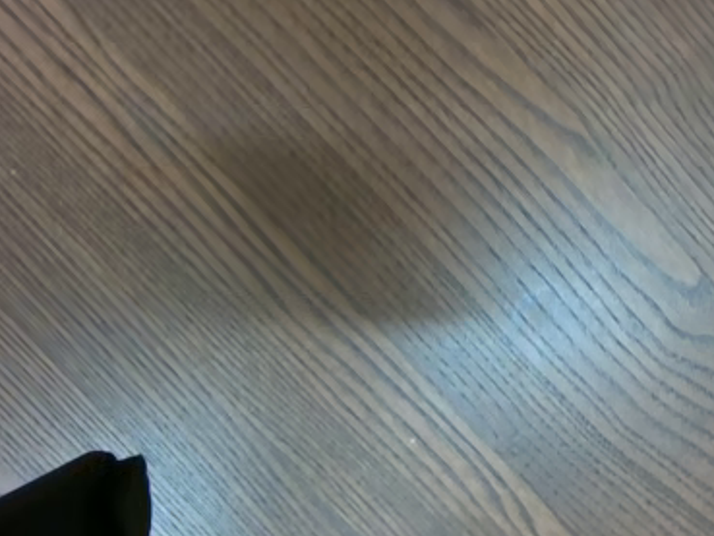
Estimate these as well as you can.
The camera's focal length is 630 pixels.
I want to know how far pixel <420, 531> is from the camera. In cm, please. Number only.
28.4
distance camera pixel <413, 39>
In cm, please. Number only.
26.2
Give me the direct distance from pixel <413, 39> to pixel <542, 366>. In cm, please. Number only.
15.2
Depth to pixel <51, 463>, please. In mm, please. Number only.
292
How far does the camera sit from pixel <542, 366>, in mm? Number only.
272
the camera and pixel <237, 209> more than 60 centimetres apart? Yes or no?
no
